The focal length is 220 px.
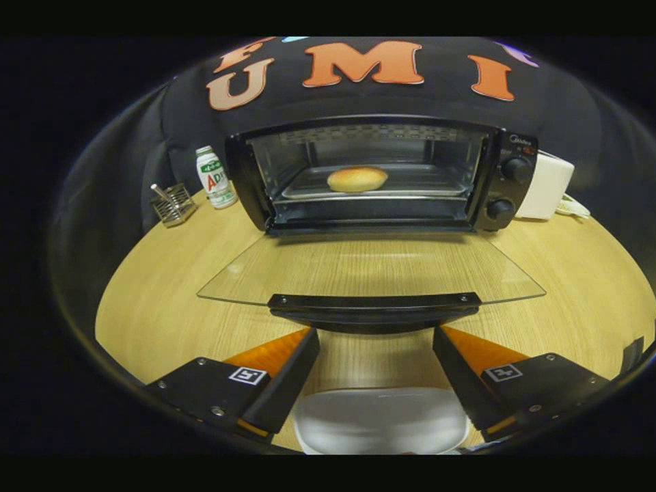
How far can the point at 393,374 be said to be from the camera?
0.508ft

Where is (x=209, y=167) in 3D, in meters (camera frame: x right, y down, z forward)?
(-0.272, -0.195, 0.414)

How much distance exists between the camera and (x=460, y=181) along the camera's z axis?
0.244m

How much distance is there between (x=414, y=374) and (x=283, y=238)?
26.6 cm

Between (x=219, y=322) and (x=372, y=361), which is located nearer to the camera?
(x=372, y=361)

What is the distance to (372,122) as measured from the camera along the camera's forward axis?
0.191 m

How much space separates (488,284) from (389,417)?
0.192 metres

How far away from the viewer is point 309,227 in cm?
29.5

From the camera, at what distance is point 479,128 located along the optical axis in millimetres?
158

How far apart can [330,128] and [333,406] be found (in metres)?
0.296

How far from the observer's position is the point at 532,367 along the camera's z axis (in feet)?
0.165

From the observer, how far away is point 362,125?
19.5 cm

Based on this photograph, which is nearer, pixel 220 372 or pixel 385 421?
pixel 220 372

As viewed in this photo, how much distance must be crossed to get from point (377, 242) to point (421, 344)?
15.9cm

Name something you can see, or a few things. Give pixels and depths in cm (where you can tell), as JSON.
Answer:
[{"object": "black handle", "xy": [373, 304]}, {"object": "silver wire holder", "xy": [173, 203]}, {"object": "white bottle", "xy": [215, 178], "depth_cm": 43.6}, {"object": "white plate", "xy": [380, 420], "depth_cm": 11.8}, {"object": "toaster oven", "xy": [370, 174], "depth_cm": 24.7}, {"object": "white box", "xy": [547, 186], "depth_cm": 21.1}]

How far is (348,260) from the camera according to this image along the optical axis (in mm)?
271

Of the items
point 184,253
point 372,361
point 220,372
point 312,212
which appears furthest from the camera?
point 184,253

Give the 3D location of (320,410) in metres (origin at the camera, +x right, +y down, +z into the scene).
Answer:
(-0.017, 0.151, 0.134)
